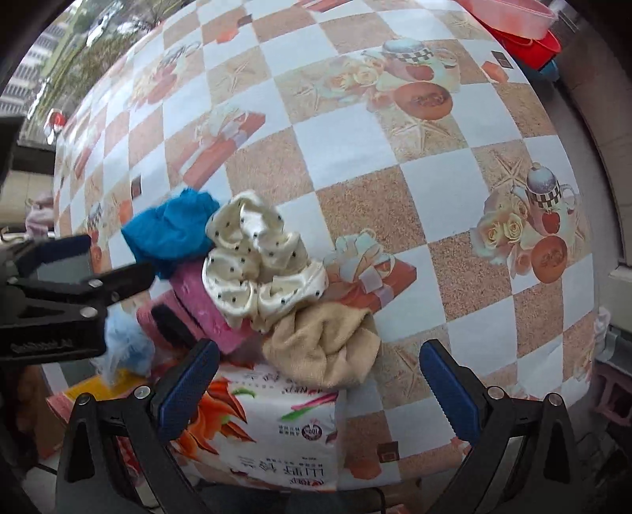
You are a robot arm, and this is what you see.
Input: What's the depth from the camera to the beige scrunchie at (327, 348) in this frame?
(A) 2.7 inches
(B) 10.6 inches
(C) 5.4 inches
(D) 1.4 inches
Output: C
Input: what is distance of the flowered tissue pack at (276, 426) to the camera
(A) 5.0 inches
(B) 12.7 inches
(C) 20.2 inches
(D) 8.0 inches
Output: A
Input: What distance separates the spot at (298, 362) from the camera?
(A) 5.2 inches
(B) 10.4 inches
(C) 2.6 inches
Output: A
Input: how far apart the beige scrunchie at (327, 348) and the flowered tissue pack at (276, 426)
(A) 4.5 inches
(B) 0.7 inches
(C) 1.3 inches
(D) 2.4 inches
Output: D
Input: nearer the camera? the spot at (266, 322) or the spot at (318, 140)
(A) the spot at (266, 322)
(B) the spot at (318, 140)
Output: A
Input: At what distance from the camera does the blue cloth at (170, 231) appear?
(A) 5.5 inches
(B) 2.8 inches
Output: A
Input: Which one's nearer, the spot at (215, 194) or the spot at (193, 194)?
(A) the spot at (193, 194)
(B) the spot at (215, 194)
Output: A
